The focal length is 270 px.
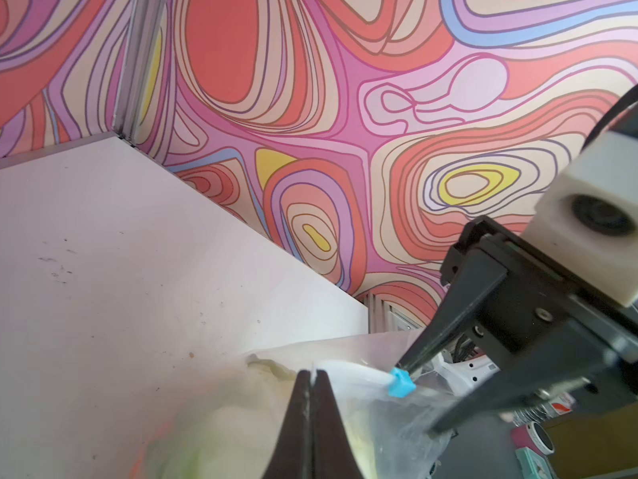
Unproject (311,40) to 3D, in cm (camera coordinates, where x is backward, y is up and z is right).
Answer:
(-49.0, 34.5, -1.4)

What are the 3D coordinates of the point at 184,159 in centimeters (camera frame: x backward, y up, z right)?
(-65.1, 18.6, -33.6)

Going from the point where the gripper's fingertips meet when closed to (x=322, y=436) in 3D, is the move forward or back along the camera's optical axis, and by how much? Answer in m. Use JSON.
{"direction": "back", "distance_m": 0.029}

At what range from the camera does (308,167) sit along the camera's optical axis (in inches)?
23.89

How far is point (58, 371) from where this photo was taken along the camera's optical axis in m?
0.286

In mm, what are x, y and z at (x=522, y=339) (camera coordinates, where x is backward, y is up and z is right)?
(-156, -53, 115)

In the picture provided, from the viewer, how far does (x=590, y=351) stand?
0.119 metres

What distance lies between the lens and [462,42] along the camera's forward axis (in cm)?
45.9

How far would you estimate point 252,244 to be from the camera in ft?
1.981

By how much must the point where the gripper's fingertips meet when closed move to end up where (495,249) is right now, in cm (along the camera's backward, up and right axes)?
(-5.6, 4.4, 10.1)

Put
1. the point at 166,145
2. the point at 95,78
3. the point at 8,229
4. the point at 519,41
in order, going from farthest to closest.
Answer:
1. the point at 166,145
2. the point at 95,78
3. the point at 519,41
4. the point at 8,229

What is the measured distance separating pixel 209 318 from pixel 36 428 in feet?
0.684

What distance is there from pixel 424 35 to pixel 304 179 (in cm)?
33.5

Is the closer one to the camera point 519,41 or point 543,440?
point 519,41

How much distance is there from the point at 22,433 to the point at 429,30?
28.43 inches

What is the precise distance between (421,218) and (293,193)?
30.3cm

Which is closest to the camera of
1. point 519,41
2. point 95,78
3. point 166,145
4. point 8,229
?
point 8,229

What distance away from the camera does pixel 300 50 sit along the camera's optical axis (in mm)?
500

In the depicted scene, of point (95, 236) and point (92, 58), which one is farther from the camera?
point (92, 58)

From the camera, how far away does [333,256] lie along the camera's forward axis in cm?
71.6

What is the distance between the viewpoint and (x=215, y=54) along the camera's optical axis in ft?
1.730

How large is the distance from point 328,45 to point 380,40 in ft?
0.305

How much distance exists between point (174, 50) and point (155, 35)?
0.042 meters

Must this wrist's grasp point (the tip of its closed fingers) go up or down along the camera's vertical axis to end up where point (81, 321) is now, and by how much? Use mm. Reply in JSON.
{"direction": "down", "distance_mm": 47}

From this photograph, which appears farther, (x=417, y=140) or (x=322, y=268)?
(x=322, y=268)

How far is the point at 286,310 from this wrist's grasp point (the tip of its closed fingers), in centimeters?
45.4

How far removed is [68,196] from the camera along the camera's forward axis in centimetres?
42.1
